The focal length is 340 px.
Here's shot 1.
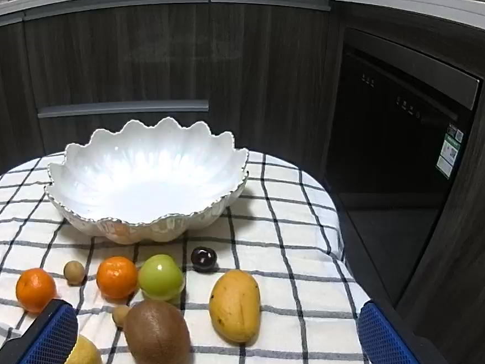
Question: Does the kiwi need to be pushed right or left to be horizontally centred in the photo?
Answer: right

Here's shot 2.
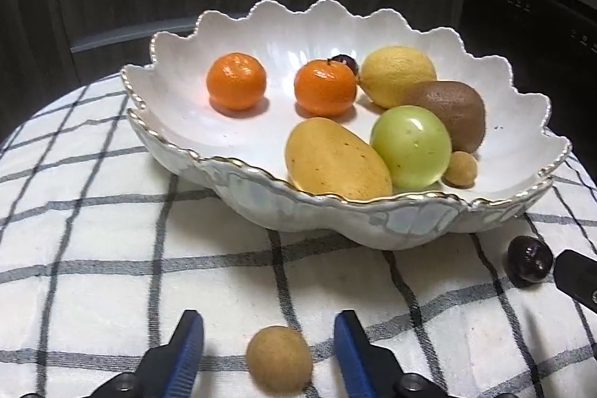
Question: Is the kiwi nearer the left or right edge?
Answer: right

